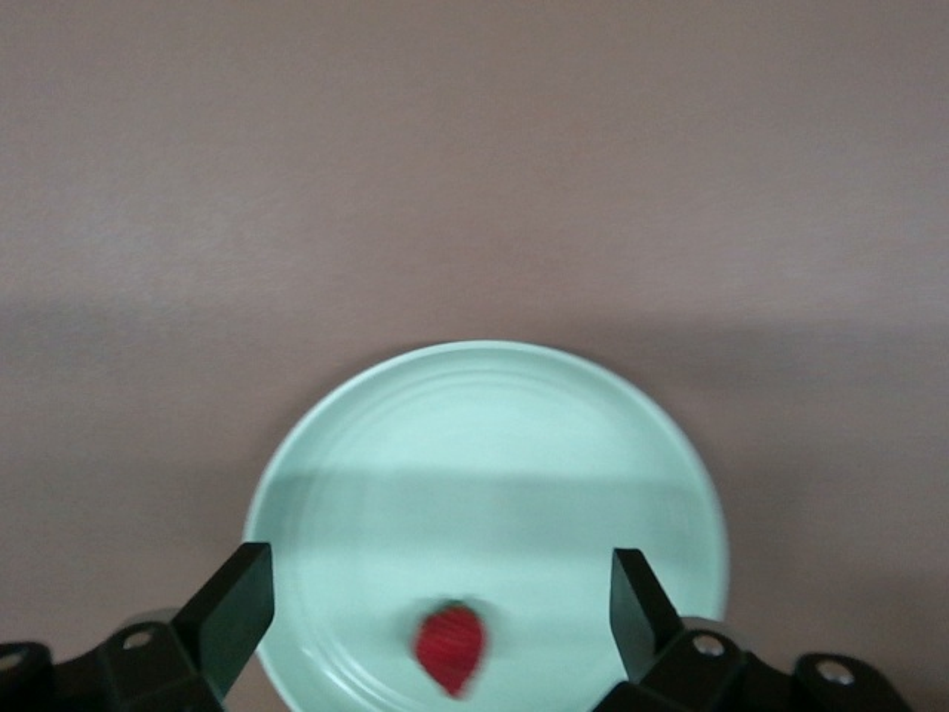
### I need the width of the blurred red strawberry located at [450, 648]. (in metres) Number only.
0.029

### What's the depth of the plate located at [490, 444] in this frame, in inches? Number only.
9.8

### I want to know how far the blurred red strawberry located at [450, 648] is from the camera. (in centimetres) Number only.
23.7

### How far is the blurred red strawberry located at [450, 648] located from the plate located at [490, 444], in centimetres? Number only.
8.6

